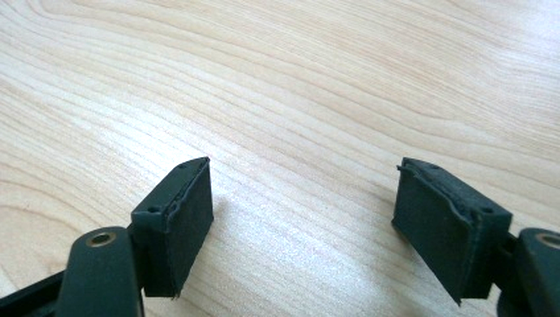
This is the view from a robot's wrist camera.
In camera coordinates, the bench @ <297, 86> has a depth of 13.7 cm.
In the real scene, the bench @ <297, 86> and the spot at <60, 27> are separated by 13.8 cm, point to point.
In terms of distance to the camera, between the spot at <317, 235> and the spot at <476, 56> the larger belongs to the spot at <476, 56>.
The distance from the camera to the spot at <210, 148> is 12.0 cm.
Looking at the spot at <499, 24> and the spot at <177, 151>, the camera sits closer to the spot at <177, 151>.
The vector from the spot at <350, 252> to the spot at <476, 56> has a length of 12.4 cm.
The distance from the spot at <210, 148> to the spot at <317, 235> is 5.6 cm.
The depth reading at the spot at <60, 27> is 15.9 cm.
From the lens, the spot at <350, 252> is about 9.9 cm away.
